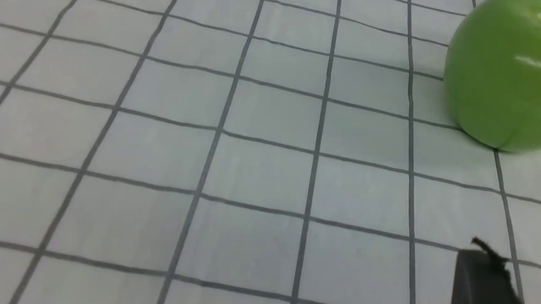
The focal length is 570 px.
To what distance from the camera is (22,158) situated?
0.830ft

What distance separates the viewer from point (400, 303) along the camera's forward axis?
23.3 cm

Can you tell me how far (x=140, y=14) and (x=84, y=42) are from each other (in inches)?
1.50

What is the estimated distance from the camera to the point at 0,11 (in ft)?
1.02

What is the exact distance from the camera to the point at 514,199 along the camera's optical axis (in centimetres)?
28.2

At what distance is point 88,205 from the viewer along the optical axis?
0.24 metres

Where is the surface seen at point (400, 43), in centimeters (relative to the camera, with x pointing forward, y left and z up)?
(35.4, -8.1, 6.8)

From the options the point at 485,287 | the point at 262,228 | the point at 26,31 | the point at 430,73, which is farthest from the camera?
the point at 430,73

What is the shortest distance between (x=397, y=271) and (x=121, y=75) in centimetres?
16.5

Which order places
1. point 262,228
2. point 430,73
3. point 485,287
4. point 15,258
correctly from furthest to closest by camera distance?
point 430,73
point 262,228
point 15,258
point 485,287

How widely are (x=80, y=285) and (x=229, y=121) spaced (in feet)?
0.34

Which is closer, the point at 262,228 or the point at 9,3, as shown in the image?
the point at 262,228

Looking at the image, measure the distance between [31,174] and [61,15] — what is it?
108 millimetres

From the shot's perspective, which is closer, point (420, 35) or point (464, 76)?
point (464, 76)

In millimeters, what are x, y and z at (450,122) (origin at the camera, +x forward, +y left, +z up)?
(312, -100, 17)

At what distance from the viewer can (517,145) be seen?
0.951 ft

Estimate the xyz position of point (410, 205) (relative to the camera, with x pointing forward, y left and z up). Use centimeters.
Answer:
(26.9, -6.7, -2.6)

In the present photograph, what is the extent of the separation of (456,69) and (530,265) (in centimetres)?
10.3

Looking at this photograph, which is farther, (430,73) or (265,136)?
(430,73)

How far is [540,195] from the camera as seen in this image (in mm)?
287

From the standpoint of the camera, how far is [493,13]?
271 millimetres

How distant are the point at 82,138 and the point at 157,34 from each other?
0.275 ft

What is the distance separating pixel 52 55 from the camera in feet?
0.97
